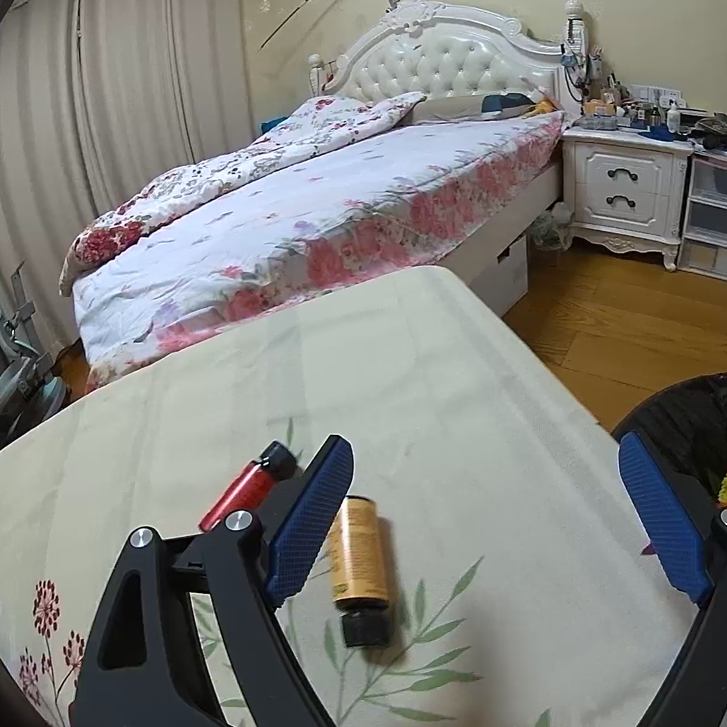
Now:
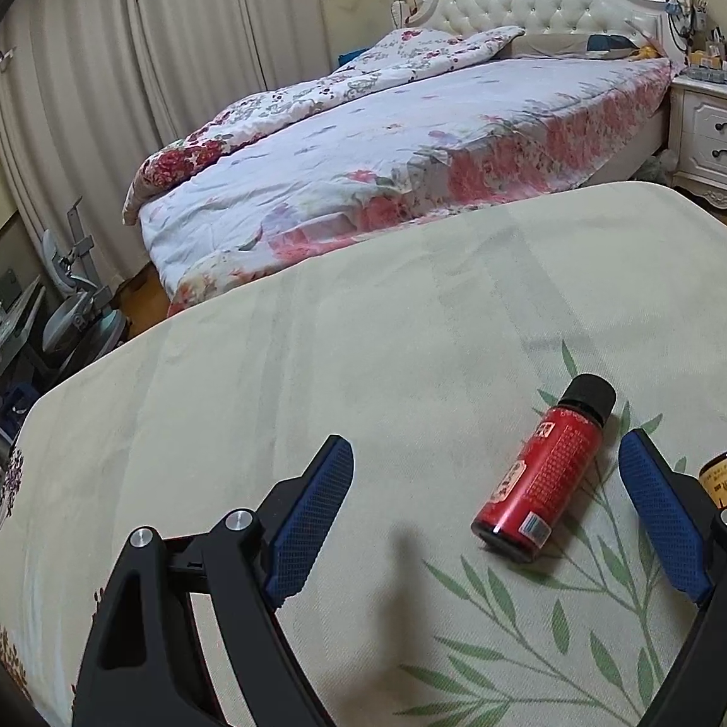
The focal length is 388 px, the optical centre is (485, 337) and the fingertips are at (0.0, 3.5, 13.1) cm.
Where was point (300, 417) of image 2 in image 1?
[147, 471]
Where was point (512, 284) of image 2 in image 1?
[277, 375]
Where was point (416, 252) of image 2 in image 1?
[230, 350]
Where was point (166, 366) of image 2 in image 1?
[82, 432]
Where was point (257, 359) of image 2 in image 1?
[132, 430]
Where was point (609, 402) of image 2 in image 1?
[286, 462]
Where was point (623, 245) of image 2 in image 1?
[368, 337]
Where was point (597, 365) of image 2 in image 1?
[305, 435]
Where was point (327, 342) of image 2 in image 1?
[168, 420]
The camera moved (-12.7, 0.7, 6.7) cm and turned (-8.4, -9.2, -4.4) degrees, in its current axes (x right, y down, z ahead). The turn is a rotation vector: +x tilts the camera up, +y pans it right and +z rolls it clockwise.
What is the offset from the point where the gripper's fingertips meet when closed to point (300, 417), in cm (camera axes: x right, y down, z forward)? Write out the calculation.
Match in image 1: (147, 471)
Lens distortion: too large to triangulate
Depth by eye: about 16.6 cm
Right of the camera: about -8.7 cm
Down from the camera: about 3.8 cm
From the fingertips = (right, down, depth) - fingertips = (-8.7, 3.8, 16.6) - (0.0, 3.5, 13.1) = (-8.7, 0.3, 3.5) cm
Would the fingertips close on that exact spot? no
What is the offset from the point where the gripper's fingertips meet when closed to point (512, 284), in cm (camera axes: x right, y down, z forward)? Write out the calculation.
Match in image 1: (277, 375)
Lens distortion: too large to triangulate
Depth by eye: about 21.2 cm
Right of the camera = (x - centre x) * depth / focal length = (512 - 485) * 21.2 / 388 = 1.5 cm
Down from the camera = (y - centre y) * depth / focal length = (284 - 337) * 21.2 / 388 = -2.9 cm
From the fingertips = (right, down, depth) - fingertips = (1.5, -2.9, 21.2) - (0.0, 3.5, 13.1) = (1.5, -6.4, 8.1) cm
Would the fingertips close on that exact spot? no
